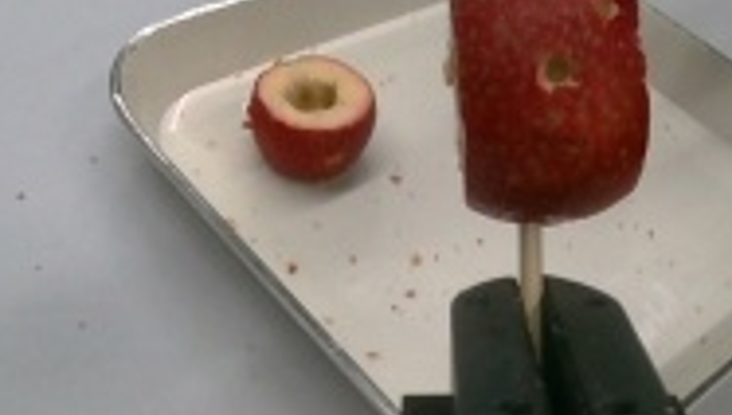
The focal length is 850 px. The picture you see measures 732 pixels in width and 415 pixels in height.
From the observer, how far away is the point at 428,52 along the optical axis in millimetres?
249

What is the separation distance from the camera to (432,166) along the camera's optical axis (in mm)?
215

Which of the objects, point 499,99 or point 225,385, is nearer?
point 499,99

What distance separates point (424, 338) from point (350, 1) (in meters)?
0.11

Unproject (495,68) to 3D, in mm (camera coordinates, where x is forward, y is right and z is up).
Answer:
(78, 12, 12)

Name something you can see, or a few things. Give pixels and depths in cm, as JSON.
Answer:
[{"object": "skewered fruit", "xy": [549, 80], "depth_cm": 7.6}]

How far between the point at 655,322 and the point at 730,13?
15.4 centimetres

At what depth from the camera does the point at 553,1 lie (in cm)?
7.8

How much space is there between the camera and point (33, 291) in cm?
18.0

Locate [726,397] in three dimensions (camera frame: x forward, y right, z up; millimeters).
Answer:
(176, 79, -41)

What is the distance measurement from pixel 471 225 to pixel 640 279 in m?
0.04

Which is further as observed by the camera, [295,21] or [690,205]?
[295,21]

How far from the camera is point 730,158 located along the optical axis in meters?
0.23

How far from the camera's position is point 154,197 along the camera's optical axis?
20.2 centimetres

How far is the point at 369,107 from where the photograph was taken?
0.658ft

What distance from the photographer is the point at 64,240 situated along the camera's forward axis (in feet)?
0.62

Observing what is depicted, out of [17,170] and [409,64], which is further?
[409,64]

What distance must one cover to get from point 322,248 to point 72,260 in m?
0.05
